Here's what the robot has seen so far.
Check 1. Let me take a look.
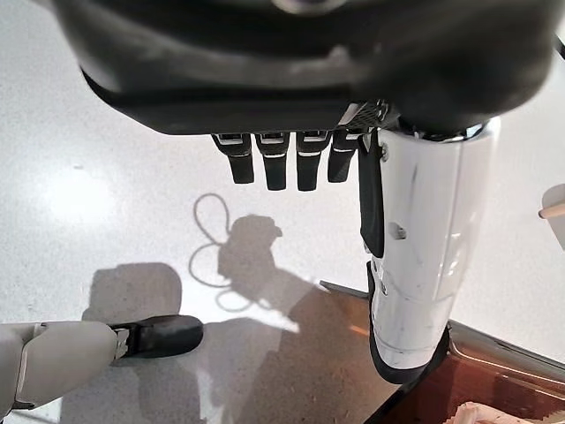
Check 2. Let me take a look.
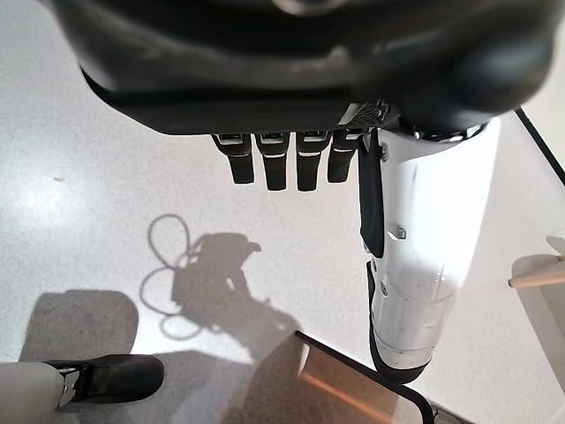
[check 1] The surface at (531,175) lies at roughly 92.0 centimeters from the camera.
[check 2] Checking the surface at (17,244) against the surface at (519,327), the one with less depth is the surface at (17,244).
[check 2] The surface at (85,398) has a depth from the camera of 41.2 centimeters.
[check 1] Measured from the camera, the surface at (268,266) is 61.0 centimeters away.
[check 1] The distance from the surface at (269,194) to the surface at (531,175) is 87.3 centimeters.
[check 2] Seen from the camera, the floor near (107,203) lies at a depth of 56.5 centimeters.
